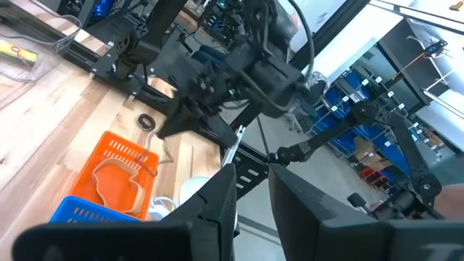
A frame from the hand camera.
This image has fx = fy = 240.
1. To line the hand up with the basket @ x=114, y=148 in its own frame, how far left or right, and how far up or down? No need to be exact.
10 inches left and 5 inches down
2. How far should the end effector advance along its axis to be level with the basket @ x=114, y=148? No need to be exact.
around 13 inches
